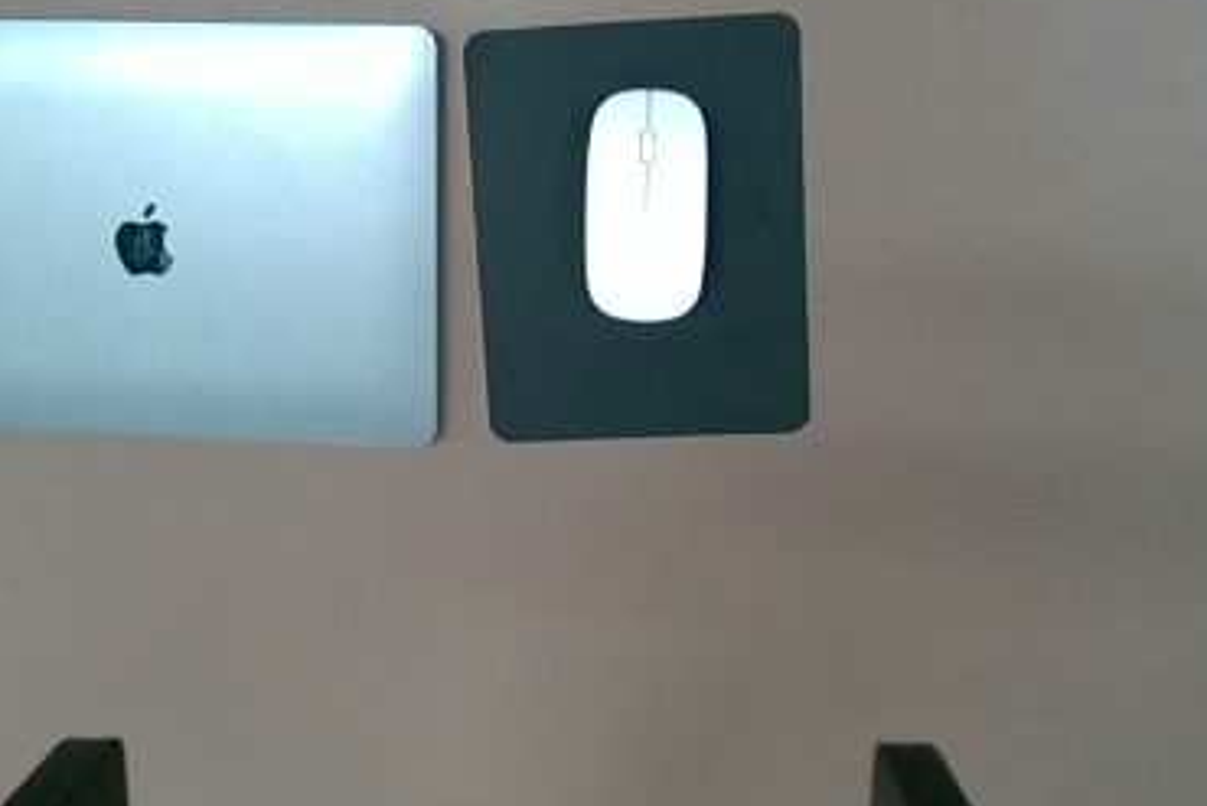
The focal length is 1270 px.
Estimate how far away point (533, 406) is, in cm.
65.1
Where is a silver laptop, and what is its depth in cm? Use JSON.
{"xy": [135, 226], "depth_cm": 64.2}
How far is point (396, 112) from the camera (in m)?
0.62
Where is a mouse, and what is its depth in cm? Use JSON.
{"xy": [644, 203], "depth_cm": 61.0}
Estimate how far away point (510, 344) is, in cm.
64.6
